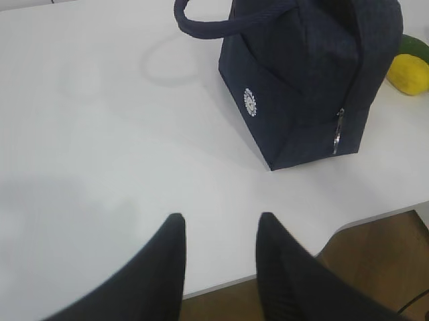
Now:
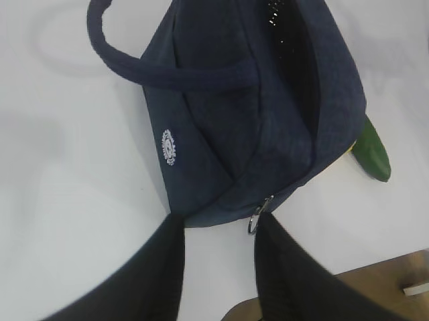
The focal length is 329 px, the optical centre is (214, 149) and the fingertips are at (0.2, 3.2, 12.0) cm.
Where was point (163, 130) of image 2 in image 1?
[243, 92]
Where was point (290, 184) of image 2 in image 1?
[351, 88]
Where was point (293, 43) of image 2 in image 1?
out of view
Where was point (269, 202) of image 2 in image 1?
[343, 118]
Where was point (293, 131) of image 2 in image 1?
[336, 35]
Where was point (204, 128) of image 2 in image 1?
[271, 67]
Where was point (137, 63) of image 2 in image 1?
[207, 26]
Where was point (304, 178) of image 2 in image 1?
[361, 77]
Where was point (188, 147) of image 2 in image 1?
[263, 90]
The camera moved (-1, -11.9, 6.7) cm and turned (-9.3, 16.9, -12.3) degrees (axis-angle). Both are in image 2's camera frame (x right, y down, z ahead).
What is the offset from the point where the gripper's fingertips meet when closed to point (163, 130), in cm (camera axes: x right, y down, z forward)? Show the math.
Same point in image 1: (243, 92)
Lens distortion: small
Corrected for the turn = (243, 92) rotated by (9.3, -16.9, 12.3) degrees = (163, 31)
Disparity in y = 31 - 130 = -99 px
Pixels from centre = 31 - 149 = -118 px
Depth = (focal length * move down - pixels from centre * move ahead) / disparity = (329 * (-11.9) - (-118) * 6.7) / (-99) = (-3915.1 - (-790.6)) / (-99) = -3124.5 / (-99) = 31.6 cm
Right of the camera = (x - centre x) * depth / focal length = (163 - 214) * 31.6 / 329 = -4.9 cm
Down from the camera = (y - centre y) * depth / focal length = (130 - 149) * 31.6 / 329 = -1.8 cm
From the fingertips = (right, down, depth) - fingertips = (-4.9, -1.8, 31.6) - (0.2, 3.2, 12.0) = (-5.1, -5.0, 19.6) cm
Between the fingers? no
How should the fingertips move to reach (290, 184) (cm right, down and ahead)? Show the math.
Same point in image 1: (351, 88)
Lens distortion: small
Corrected for the turn = (351, 88) rotated by (9.3, -16.9, 12.3) degrees = (265, 58)
Disparity in y = 58 - 184 = -126 px
Pixels from centre = 58 - 149 = -91 px
Depth = (focal length * move down - pixels from centre * move ahead) / disparity = (329 * (-11.9) - (-91) * 6.7) / (-126) = (-3915.1 - (-609.7)) / (-126) = -3305.4 / (-126) = 26.2 cm
Right of the camera = (x - centre x) * depth / focal length = (290 - 214) * 26.2 / 329 = 6.1 cm
Down from the camera = (y - centre y) * depth / focal length = (184 - 149) * 26.2 / 329 = 2.8 cm
From the fingertips = (right, down, depth) - fingertips = (6.1, 2.8, 26.2) - (0.2, 3.2, 12.0) = (5.9, -0.4, 14.2) cm
Between the fingers? no
